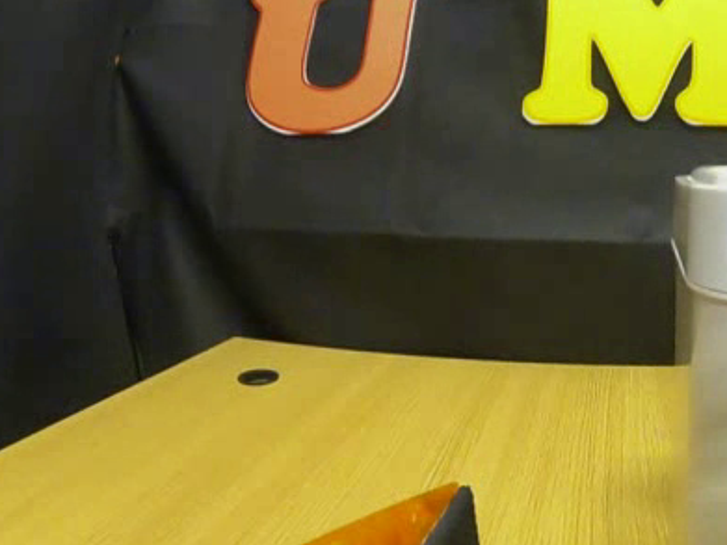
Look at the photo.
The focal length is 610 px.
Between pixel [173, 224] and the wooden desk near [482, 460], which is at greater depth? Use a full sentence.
Of the two, pixel [173, 224] and the wooden desk near [482, 460], the farther is pixel [173, 224].
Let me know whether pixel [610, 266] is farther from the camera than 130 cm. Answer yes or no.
no
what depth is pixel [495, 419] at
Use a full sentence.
The depth of pixel [495, 419] is 60.2 cm.
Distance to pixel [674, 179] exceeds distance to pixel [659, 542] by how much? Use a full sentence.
The front-to-back separation from pixel [659, 542] back to pixel [674, 179] is 30.4 cm.
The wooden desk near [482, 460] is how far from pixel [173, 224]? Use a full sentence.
The wooden desk near [482, 460] lies at a distance from pixel [173, 224] of about 67.7 cm.
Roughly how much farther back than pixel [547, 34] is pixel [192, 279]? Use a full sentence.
The offset in depth of pixel [192, 279] relative to pixel [547, 34] is 25.9 cm.
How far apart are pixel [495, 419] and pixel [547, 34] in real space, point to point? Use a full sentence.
A string stretched from pixel [495, 419] to pixel [547, 34] would measure 55.6 cm.
